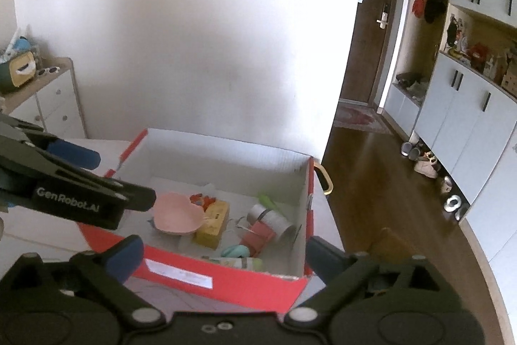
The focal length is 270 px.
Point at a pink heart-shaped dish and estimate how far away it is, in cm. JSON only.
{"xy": [178, 213], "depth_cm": 37.0}
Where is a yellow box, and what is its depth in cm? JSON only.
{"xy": [214, 224], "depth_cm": 38.2}
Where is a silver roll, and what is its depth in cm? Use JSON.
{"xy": [269, 217], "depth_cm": 38.3}
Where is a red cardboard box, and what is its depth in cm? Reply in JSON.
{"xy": [231, 281], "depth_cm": 26.8}
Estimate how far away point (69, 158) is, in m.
0.210
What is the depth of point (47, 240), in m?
0.370
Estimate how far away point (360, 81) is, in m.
2.537
